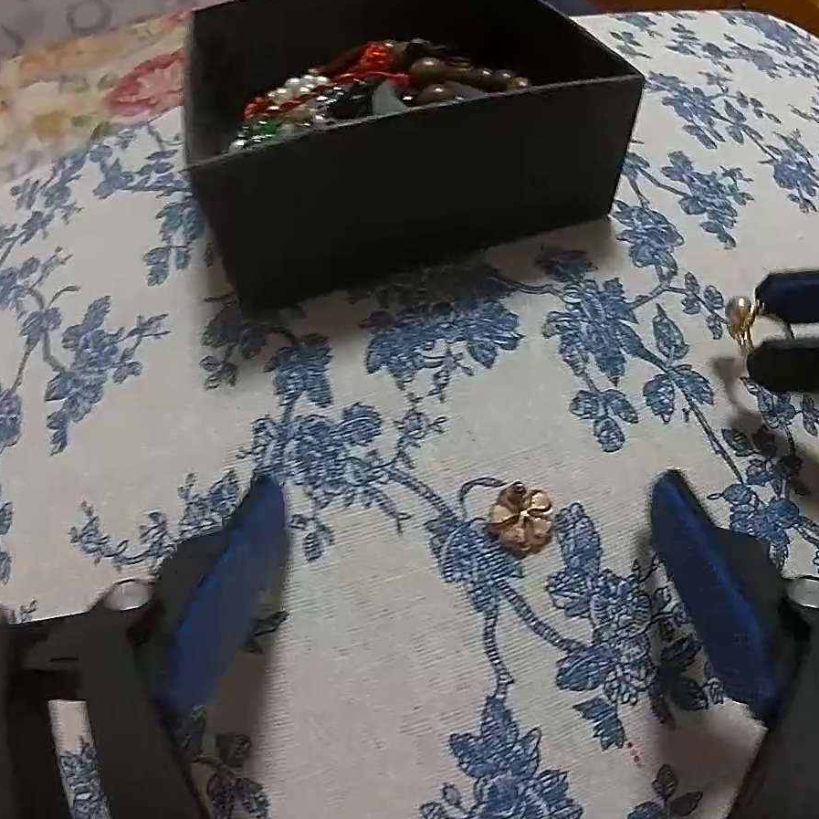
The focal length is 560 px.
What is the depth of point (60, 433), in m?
0.133
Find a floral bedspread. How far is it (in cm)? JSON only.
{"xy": [56, 393], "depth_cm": 14.0}
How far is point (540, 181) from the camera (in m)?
0.163
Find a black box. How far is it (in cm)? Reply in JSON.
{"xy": [360, 199], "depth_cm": 14.2}
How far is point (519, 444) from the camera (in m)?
0.139
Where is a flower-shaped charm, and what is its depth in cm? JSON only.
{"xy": [522, 517], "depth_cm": 12.2}
